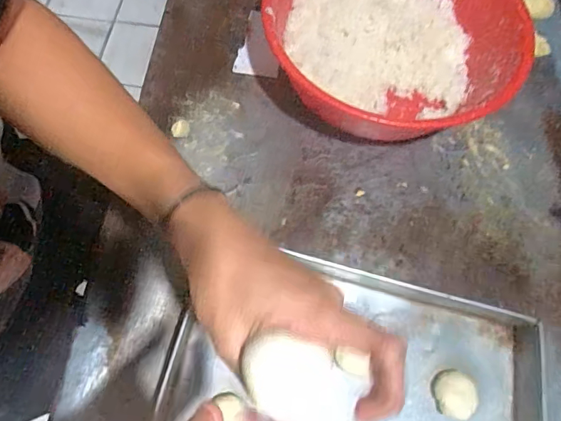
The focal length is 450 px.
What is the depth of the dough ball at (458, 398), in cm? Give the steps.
Endpoints: (455, 369), (455, 419)
Actual size ≈ 6.7 cm
Apparent size = 419 − 369 = 50 px
Depth = focal length × actual size ÷ apparent size = 450 × 6.7 ÷ 50 = 60.3 cm
